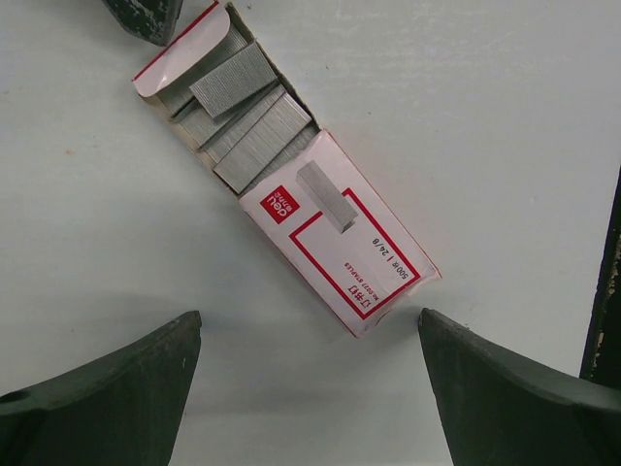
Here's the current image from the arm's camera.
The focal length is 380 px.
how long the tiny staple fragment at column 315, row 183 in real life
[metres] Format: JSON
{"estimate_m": 0.026}

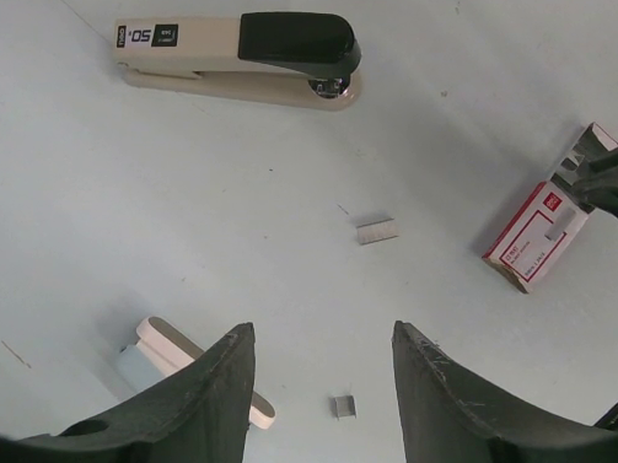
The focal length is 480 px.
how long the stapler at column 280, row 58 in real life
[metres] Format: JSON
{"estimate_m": 0.145}

